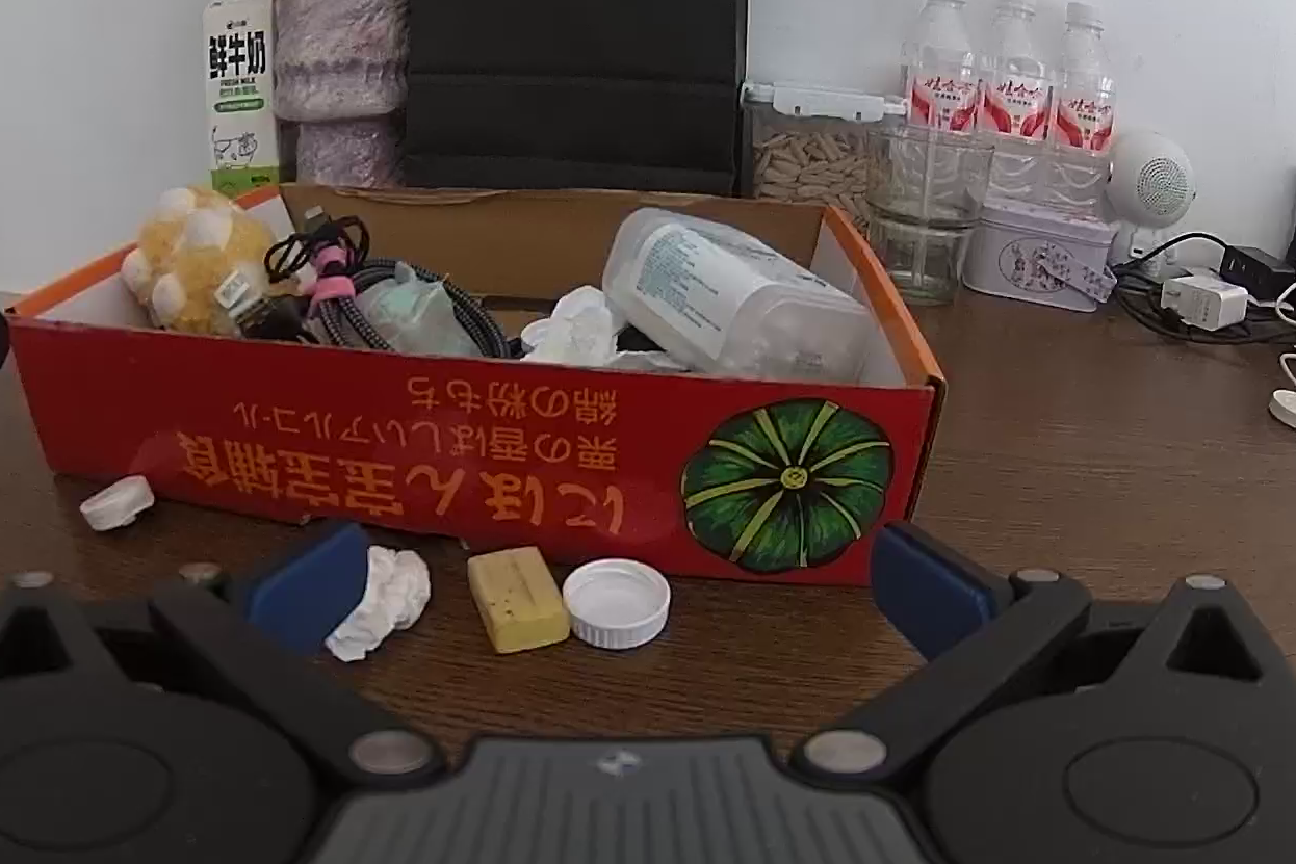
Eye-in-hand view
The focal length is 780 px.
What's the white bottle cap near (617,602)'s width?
2.9 cm.
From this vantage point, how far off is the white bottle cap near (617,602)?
20.6 cm.
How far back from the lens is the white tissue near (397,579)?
20.0 cm.
